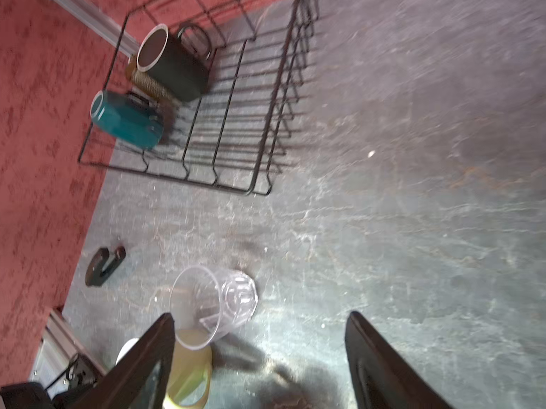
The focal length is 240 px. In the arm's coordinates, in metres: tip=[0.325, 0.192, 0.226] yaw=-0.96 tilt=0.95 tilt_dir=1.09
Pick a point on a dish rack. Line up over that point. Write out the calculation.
Dish rack: pixel (221, 150)
Spot straight below the gripper: (360, 300)
Gap right in the image ≈ -0.205 m
Gap up in the image ≈ 0.230 m
Image right, in the arm's axes = (cos(yaw), sin(yaw)) = (cos(-0.96), sin(-0.96)) = (0.574, -0.819)
Image up, in the arm's axes = (-sin(yaw), cos(yaw)) = (0.819, 0.574)
Move = gap right · image right + gap up · image up = -0.205 · (0.574, -0.819) + 0.230 · (0.819, 0.574) = (0.071, 0.300) m
Goal = tip + move = (0.325, 0.192) + (0.071, 0.300) = (0.396, 0.492) m
Distance to move = √(0.071² + 0.300²) = 0.308 m
Already lined up (within 0.02 m)? 0.308 ≥ 0.02, so no
